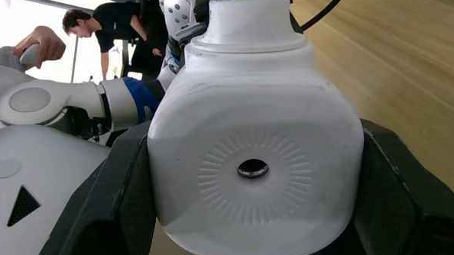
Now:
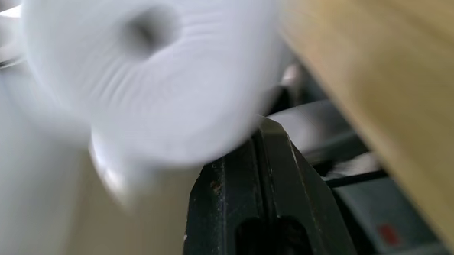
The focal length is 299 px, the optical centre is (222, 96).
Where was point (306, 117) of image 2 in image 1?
hidden
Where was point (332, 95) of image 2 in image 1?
hidden
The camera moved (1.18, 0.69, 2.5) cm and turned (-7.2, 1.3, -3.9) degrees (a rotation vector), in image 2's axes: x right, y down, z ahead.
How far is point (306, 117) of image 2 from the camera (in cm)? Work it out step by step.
In image 1: hidden, so can't triangulate
Depth by eye ≈ 48.9 cm
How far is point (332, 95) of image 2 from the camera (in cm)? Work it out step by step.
In image 1: hidden, so can't triangulate
Depth by eye ≈ 35.3 cm
